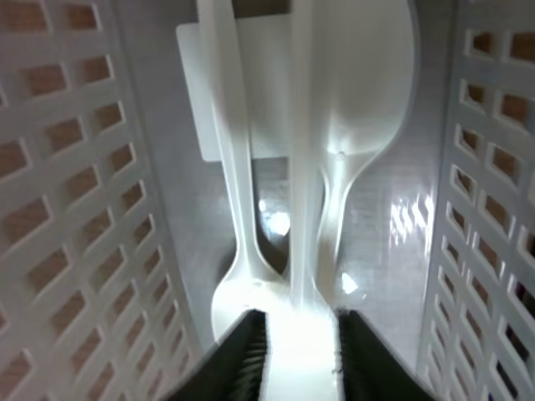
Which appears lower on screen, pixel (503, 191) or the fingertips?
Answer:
The fingertips are lower in the frame.
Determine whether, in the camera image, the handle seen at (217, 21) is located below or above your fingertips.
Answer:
In the camera image, the handle seen at (217, 21) is above the fingertips.
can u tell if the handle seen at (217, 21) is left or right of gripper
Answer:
From what I can see, left.
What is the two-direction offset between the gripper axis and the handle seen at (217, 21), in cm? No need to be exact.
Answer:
The sideways and vertical offset from the gripper's axis to the handle seen at (217, 21) is 2 centimeters left and 7 centimeters up.
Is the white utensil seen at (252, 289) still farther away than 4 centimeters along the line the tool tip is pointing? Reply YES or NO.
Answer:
YES
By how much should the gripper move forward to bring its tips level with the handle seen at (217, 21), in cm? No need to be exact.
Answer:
Estimated 5 centimeters.
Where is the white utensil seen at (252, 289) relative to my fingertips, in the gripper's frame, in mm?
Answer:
The hand-frame displacement from the fingertips to the white utensil seen at (252, 289) is 19 millimeters left, 33 millimeters down and 55 millimeters forward.
